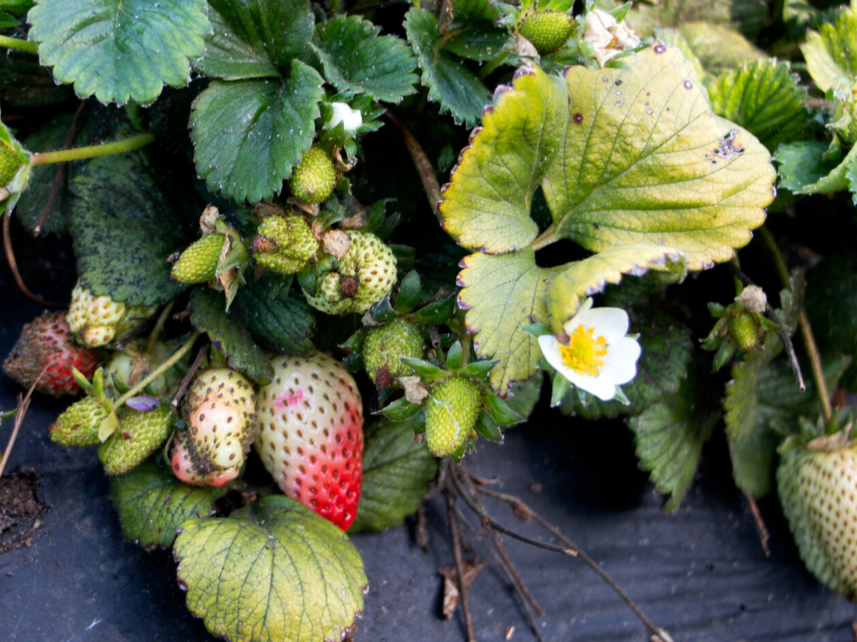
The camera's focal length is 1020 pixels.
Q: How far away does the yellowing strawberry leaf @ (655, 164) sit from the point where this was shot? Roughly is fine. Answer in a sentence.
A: From the lens, the yellowing strawberry leaf @ (655, 164) is about 25cm away.
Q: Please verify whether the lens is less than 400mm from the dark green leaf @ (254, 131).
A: Yes
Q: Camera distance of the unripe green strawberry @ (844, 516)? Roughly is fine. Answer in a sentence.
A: Along the camera's viewing axis, the unripe green strawberry @ (844, 516) is 30cm out.
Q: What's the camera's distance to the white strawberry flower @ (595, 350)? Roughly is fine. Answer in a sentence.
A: The white strawberry flower @ (595, 350) appears at a camera distance of 25cm.
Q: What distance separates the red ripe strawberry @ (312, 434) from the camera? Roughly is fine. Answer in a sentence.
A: From the lens, the red ripe strawberry @ (312, 434) is about 27cm away.
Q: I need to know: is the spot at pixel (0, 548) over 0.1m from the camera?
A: Yes
